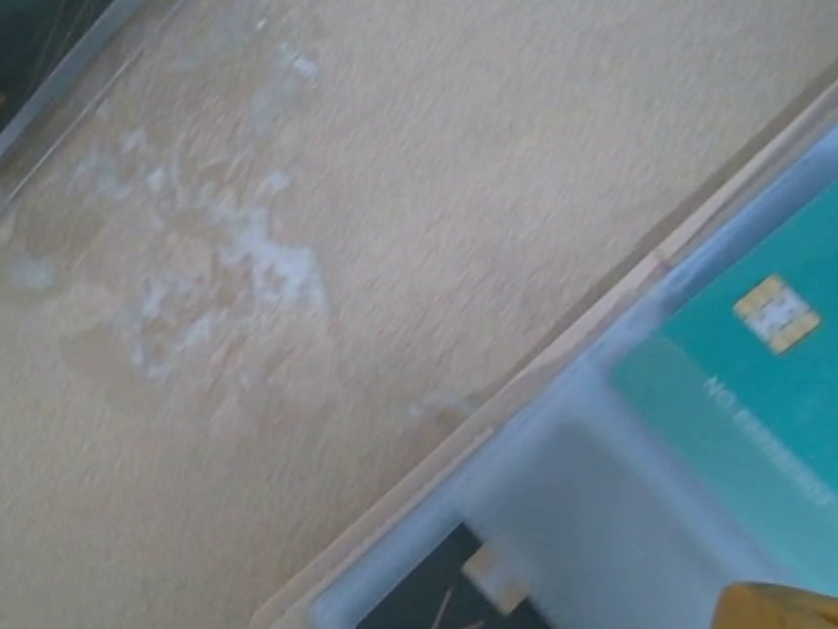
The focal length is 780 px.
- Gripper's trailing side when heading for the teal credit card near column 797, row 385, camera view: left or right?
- left
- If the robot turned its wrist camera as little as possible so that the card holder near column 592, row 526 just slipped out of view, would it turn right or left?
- left
